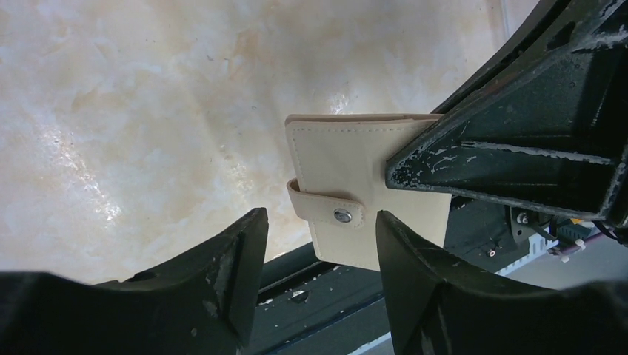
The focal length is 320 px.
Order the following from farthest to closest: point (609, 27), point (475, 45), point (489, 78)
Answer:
point (475, 45), point (489, 78), point (609, 27)

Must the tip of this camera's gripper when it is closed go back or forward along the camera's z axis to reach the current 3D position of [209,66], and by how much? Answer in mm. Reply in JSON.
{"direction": "forward", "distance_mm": 78}

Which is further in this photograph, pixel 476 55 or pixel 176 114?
pixel 476 55

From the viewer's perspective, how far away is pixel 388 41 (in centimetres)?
26.1

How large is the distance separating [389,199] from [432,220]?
25 mm

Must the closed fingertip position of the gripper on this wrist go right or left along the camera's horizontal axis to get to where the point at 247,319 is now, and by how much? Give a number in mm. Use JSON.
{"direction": "left", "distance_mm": 26}

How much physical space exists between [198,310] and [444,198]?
12.0 cm

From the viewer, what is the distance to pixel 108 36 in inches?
8.04

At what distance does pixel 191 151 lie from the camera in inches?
9.58

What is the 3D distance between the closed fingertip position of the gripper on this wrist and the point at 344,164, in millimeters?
28

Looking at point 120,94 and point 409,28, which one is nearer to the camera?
point 120,94

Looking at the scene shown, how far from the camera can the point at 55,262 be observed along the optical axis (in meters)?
0.240

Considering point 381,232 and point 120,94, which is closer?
point 381,232

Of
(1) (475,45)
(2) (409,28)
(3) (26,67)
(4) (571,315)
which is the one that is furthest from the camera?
(1) (475,45)

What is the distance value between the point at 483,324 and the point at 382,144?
3.85 inches

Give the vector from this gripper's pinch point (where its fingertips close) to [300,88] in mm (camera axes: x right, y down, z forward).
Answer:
(-15, -90, 103)

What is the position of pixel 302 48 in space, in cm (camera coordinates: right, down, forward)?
(-1.3, -9.8, 24.3)

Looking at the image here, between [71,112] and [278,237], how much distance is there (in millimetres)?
180

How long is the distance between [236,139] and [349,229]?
0.407 ft

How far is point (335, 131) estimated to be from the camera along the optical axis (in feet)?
0.470

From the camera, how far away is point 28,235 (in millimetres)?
229

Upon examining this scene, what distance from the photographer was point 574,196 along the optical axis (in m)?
0.121

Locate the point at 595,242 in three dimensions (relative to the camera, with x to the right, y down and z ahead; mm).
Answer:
(382, 90, 437)

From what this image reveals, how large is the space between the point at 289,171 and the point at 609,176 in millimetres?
207

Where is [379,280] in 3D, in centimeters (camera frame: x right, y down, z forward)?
(6.5, 11.0, 34.2)

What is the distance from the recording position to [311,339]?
337 millimetres

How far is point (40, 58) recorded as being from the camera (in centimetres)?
19.8
